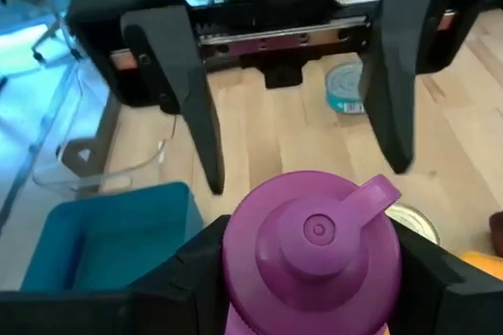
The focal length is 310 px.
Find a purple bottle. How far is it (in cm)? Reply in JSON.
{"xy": [311, 254], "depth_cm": 6.9}
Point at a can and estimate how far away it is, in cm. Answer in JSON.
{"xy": [343, 76], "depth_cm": 48.9}
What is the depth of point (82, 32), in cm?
14.1
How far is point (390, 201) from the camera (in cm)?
7.8
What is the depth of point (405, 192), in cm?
38.8
